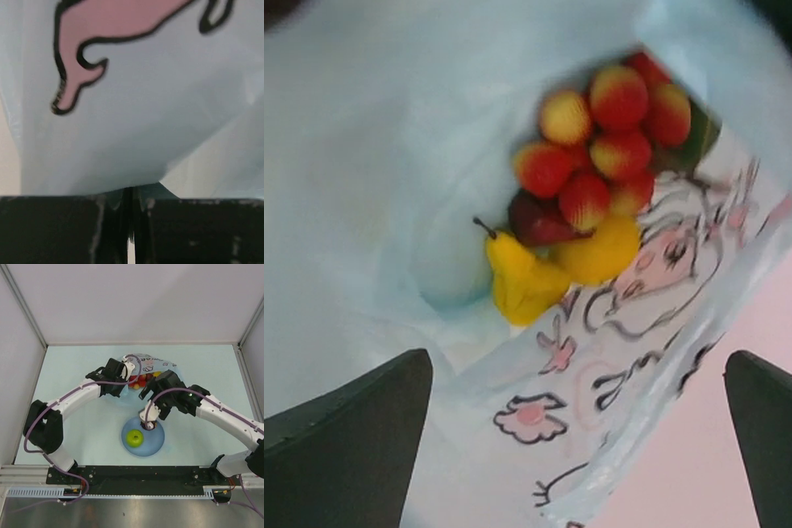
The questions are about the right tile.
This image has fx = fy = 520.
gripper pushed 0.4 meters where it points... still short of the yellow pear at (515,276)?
No.
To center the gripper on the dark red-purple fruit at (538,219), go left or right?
Left.
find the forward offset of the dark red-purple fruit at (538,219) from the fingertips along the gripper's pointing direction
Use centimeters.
18.8 centimeters.
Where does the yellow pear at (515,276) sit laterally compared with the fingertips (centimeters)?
Left by 4.2 centimeters.
